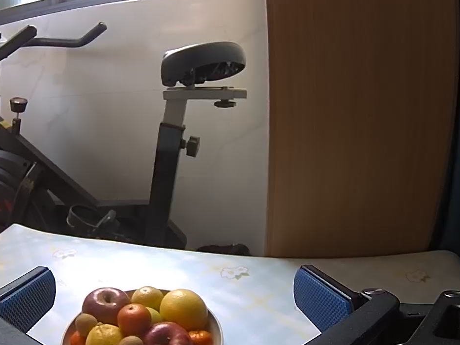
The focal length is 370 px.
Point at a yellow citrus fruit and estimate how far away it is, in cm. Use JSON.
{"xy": [185, 307], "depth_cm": 42.2}
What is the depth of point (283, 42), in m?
0.48
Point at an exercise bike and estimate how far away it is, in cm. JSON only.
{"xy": [10, 183], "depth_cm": 106.4}
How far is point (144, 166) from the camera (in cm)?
127.3
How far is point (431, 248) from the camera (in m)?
0.55
